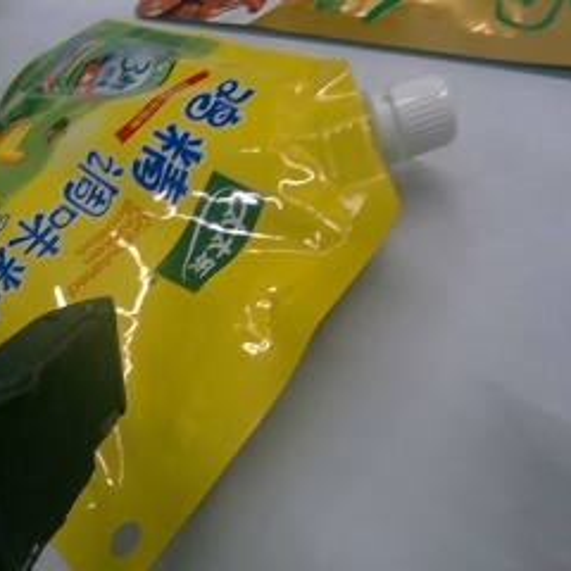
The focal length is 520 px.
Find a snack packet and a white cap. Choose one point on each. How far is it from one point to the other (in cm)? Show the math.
Snack packet: pixel (174, 186), depth ≈ 14.9 cm
White cap: pixel (412, 108), depth ≈ 13.6 cm
Gap in the image plane ≈ 6.9 cm
Depth gap = 14.9 - 13.6 = 1.3 cm
Total distance = √(gap in the image plane² + depth gap²) = √(6.9² + 1.3²) = 7.0 cm
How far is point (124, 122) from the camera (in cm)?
16.2
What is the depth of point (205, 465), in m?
0.12
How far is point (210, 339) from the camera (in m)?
0.13
